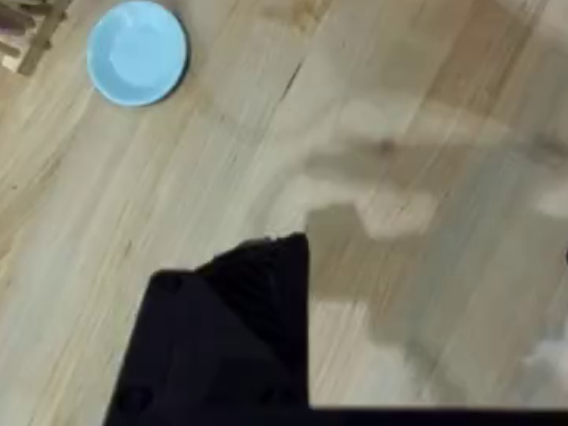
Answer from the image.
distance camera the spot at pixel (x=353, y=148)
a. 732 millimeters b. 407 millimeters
b. 407 millimeters

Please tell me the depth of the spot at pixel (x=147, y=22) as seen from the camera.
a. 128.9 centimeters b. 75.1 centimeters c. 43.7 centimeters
c. 43.7 centimeters

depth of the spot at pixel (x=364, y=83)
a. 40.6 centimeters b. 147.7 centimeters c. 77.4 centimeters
a. 40.6 centimeters

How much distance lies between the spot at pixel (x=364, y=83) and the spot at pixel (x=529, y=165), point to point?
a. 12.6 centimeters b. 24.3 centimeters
a. 12.6 centimeters

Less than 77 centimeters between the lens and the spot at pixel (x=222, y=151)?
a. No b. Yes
b. Yes

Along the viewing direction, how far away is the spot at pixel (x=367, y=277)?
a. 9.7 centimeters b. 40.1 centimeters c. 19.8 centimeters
b. 40.1 centimeters

